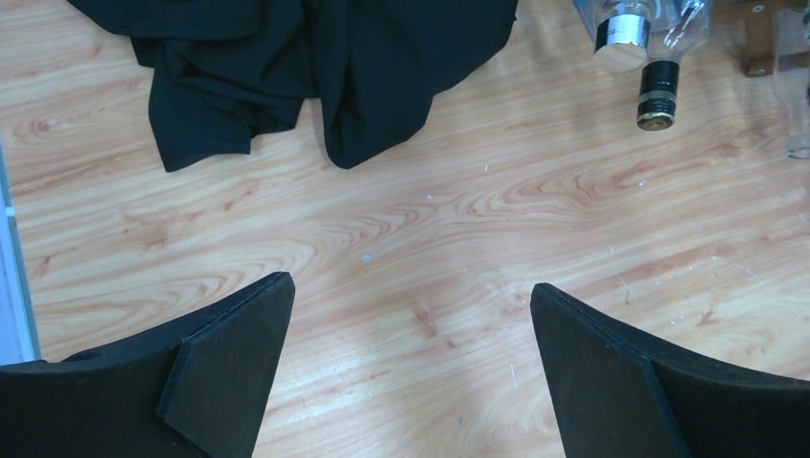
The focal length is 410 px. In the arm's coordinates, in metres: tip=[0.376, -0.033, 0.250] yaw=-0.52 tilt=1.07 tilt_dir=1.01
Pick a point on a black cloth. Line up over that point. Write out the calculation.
Black cloth: at (245, 56)
Spot straight below the gripper: (392, 302)
Error right in the image: about -0.129 m
Error up in the image: about 0.195 m
Image right, in the arm's axes = (cos(yaw), sin(yaw)) = (cos(-0.52), sin(-0.52)) = (0.868, -0.497)
Image up, in the arm's axes = (-sin(yaw), cos(yaw)) = (0.497, 0.868)
Move = error right * image right + error up * image up = -0.129 * (0.868, -0.497) + 0.195 * (0.497, 0.868) = (-0.015, 0.233) m
New position = tip + move = (0.376, -0.033) + (-0.015, 0.233) = (0.361, 0.200) m
Distance to move = sqrt((-0.015)^2 + 0.233^2) = 0.233 m
Already lined up (within 0.02 m)? 0.233 >= 0.02, so no
